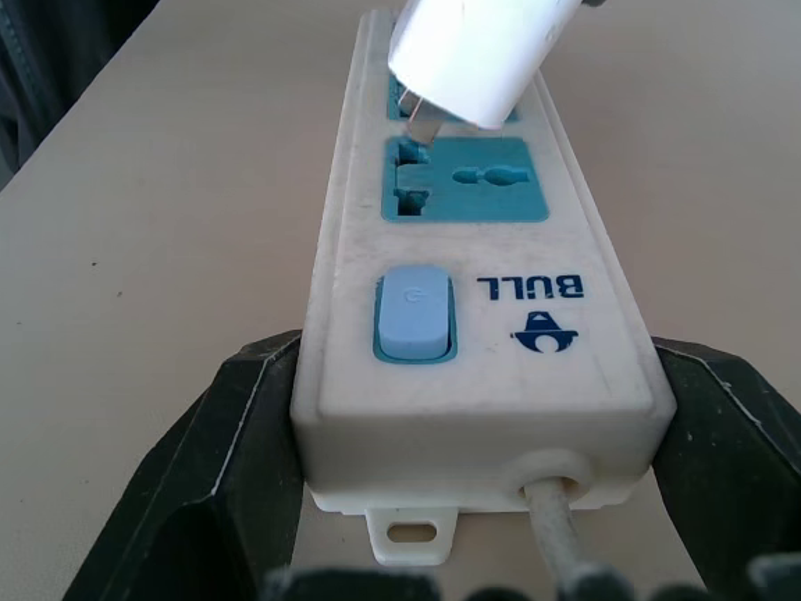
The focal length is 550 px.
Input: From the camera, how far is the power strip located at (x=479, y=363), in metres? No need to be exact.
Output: It's roughly 0.08 metres from the lens.
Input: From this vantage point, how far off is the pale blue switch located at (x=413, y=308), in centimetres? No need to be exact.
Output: About 8 centimetres from the camera.
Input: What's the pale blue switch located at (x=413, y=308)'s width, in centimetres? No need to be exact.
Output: 1 centimetre wide.
